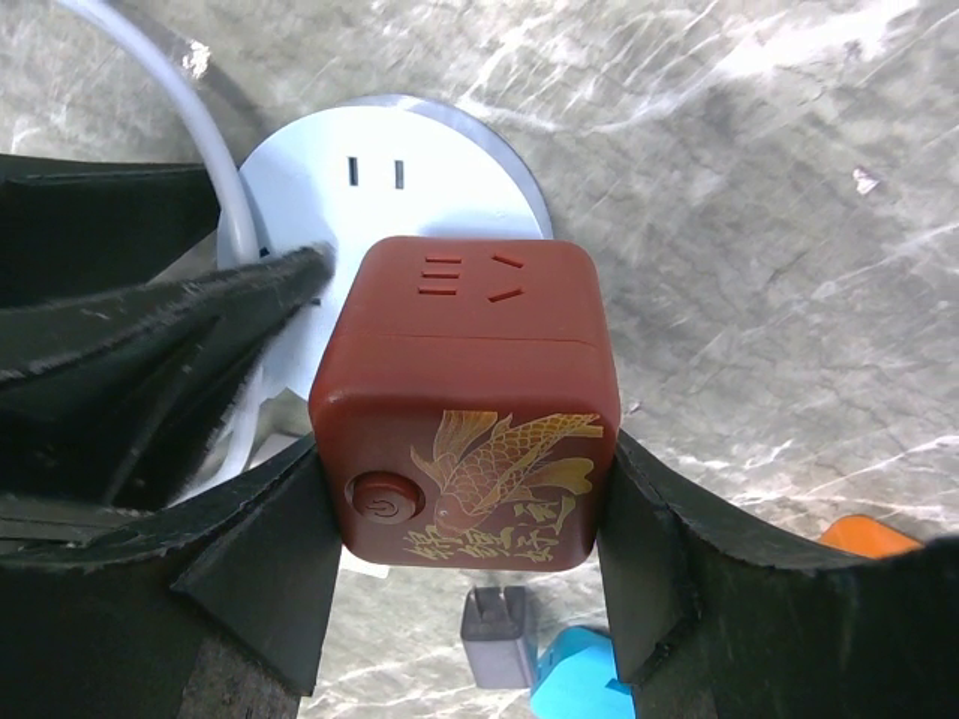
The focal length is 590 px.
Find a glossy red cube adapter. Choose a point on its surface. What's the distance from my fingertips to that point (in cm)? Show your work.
Where the fingertips would meet: pixel (469, 430), depth ≈ 14.9 cm
Glossy red cube adapter: pixel (465, 397), depth ≈ 10.1 cm
Forward = object depth − fingertip depth = 10.1 − 14.9 = -4.8 cm
Right of the fingertips ≈ 0.1 cm
Down from the fingertips ≈ -1.1 cm
Straight-line distance = √(forward² + right² + down²) = √((-4.8)² + 0.1² + (-1.1)²) = 4.9 cm
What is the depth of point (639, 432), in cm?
22.2
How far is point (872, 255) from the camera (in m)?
0.182
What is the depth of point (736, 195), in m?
0.178
